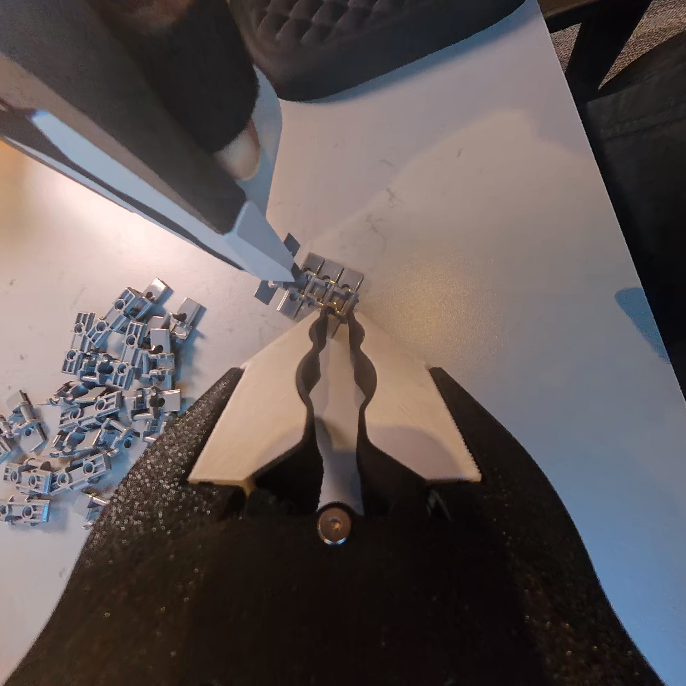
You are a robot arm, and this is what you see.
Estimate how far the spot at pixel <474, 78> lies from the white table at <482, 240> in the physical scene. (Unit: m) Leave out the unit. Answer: 0.100
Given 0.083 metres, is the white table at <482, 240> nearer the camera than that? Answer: no
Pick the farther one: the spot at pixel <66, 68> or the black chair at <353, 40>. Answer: black chair at <353, 40>
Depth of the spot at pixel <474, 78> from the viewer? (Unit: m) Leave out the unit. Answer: 0.166
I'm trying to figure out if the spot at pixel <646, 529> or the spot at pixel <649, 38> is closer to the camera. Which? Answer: spot at pixel <646, 529>
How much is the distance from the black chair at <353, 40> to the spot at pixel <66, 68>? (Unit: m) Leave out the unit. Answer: 0.180
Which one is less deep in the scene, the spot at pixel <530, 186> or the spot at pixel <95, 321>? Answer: spot at pixel <530, 186>
